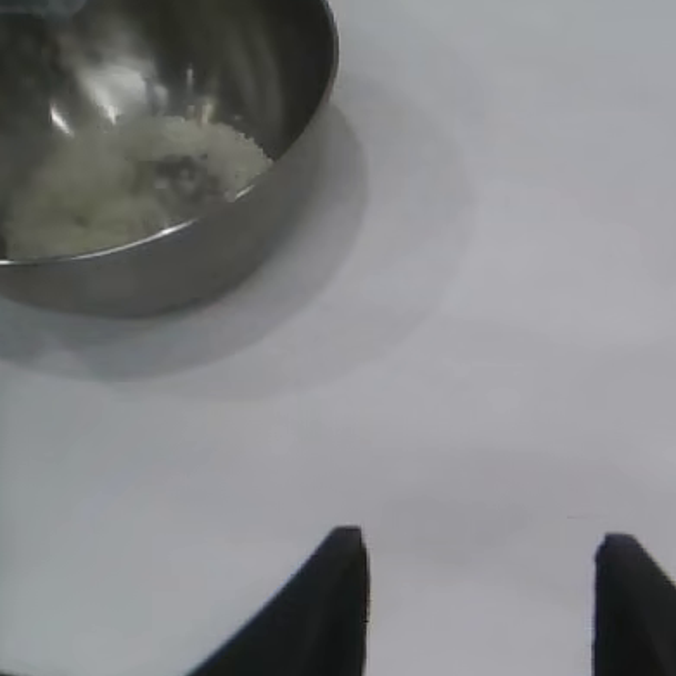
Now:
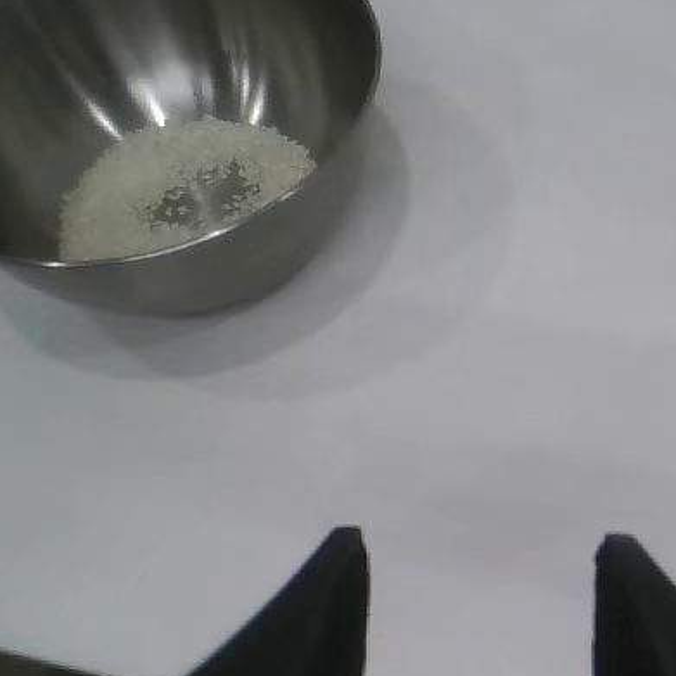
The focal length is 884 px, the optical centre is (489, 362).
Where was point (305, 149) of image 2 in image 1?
[261, 147]
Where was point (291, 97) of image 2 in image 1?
[247, 94]
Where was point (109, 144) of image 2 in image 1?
[61, 140]
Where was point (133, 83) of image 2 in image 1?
[87, 79]
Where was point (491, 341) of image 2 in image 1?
[452, 340]
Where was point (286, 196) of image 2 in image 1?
[241, 193]
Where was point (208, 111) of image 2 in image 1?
[162, 108]
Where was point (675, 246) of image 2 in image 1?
[633, 245]
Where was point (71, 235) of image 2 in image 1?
[20, 234]
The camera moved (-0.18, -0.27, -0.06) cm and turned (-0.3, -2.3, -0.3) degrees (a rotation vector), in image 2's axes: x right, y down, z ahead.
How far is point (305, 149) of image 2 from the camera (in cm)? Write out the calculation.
Match in image 1: (261, 147)
Lens distortion: small
With the camera's turn undone = (261, 147) rotated by (0.3, 2.3, 0.3) degrees = (299, 143)
Parallax in x = 299 − 305 = -6 px, too small to triangulate
Estimated depth ≈ 43.8 cm
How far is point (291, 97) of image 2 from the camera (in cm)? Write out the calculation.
Match in image 1: (247, 94)
Lens distortion: small
With the camera's turn undone = (247, 94) rotated by (0.3, 2.3, 0.3) degrees = (286, 91)
Parallax in y = 91 − 97 = -6 px, too small to triangulate
Estimated depth ≈ 44.4 cm
